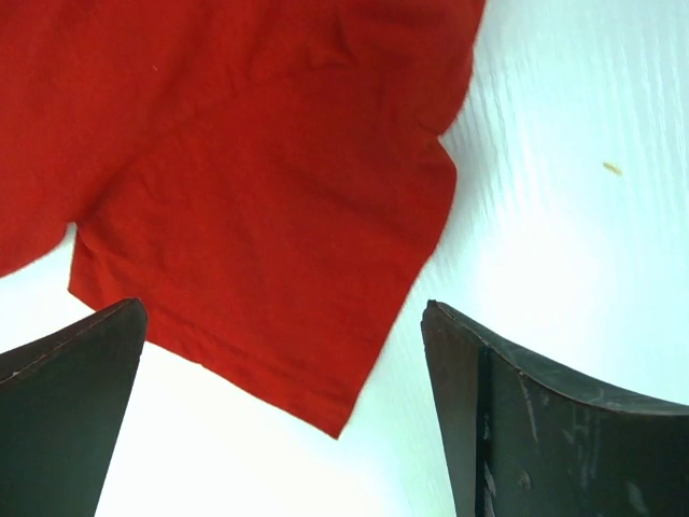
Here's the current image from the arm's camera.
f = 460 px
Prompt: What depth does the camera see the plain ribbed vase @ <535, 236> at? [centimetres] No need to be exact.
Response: The camera can't see the plain ribbed vase from here.

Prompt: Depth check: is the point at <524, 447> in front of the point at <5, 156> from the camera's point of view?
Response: Yes

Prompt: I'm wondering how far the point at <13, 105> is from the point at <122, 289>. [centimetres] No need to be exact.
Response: 11 cm

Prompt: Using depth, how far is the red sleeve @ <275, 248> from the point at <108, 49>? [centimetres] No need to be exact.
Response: 12 cm

